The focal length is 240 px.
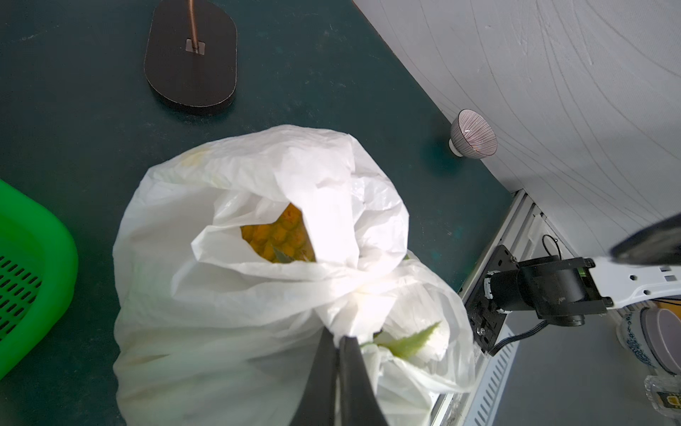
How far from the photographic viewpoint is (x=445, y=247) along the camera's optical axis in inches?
17.40

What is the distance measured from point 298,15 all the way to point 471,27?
0.377 m

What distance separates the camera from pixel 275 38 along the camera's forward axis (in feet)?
1.518

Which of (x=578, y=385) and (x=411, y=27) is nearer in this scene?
(x=578, y=385)

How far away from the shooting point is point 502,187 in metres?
0.578

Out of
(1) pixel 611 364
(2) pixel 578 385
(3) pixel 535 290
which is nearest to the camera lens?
(3) pixel 535 290

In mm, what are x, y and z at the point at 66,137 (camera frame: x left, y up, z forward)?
(318, 75, 280)

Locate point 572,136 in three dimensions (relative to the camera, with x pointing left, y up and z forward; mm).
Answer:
(-488, 134, 492)

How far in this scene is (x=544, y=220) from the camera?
1.941 ft

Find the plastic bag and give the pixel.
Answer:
[228, 295]

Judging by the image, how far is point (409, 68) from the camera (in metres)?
0.651

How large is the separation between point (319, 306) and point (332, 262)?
1.6 cm

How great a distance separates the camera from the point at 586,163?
0.498m

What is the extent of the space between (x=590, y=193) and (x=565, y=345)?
30.4cm

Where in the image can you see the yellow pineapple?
[276, 236]

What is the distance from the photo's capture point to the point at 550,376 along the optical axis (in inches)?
16.71

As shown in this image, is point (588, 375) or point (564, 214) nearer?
point (588, 375)

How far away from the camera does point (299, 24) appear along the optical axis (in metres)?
0.507

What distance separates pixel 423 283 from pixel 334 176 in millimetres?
64
